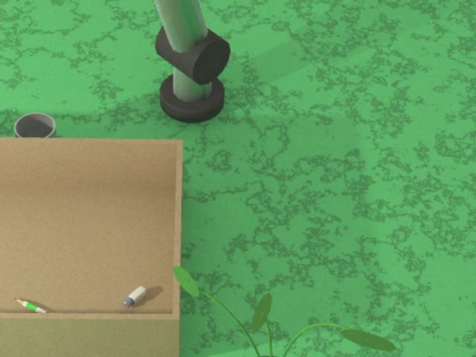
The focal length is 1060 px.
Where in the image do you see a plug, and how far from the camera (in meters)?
(134, 297), 1.801 meters

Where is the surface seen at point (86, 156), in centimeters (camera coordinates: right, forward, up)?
(-27.7, 193.4, 4.0)

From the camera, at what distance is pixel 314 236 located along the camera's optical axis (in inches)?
76.12

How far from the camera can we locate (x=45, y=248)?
1.886m

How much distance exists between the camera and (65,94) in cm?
217.0

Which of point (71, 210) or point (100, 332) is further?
point (71, 210)

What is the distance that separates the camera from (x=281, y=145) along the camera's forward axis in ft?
6.870

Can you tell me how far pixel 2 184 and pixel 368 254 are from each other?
0.693 m

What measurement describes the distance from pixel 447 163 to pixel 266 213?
38.6 centimetres

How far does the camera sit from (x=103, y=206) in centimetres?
196.0

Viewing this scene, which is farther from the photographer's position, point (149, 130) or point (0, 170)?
point (149, 130)

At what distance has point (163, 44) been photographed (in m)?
2.049

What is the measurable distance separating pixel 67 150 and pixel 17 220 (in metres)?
0.157

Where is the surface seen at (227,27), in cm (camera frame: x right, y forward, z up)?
(-2.2, 234.2, 33.4)

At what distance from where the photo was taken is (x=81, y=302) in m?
1.807

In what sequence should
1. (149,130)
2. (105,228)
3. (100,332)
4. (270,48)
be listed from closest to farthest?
1. (100,332)
2. (105,228)
3. (149,130)
4. (270,48)

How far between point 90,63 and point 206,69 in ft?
1.059

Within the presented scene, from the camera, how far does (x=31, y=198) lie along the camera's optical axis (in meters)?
1.967
